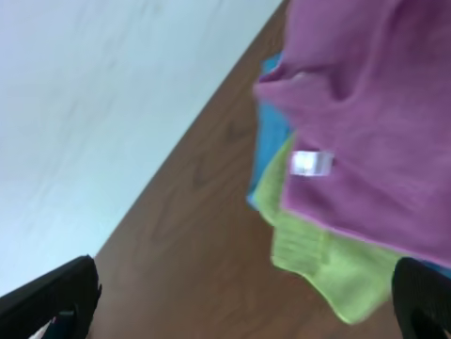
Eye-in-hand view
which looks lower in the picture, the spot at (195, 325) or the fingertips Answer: The spot at (195, 325) is lower in the picture.
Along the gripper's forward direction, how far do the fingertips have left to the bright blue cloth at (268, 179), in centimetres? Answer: Still 17.2 centimetres.
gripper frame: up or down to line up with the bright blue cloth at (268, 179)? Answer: It's down in the gripper's frame.
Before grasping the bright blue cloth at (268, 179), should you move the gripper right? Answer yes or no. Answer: Yes
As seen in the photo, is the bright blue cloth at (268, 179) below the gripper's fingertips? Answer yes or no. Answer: No.
